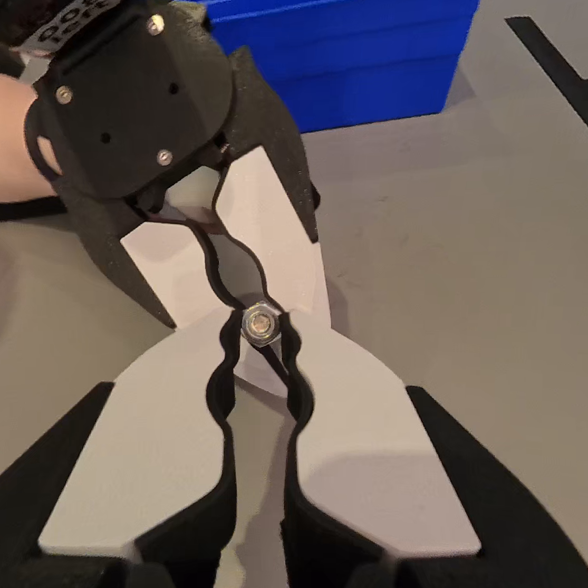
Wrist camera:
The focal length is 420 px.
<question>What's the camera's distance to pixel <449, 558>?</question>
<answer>I'd say 0.059 m.</answer>
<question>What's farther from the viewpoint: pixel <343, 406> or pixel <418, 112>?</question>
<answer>That's pixel <418, 112>.</answer>
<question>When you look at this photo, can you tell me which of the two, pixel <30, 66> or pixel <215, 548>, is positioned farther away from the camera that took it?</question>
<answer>Pixel <30, 66>, by depth.</answer>
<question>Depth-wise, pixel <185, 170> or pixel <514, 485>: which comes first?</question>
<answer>Should be pixel <514, 485>.</answer>
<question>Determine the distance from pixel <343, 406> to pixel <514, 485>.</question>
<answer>0.033 m or so.</answer>
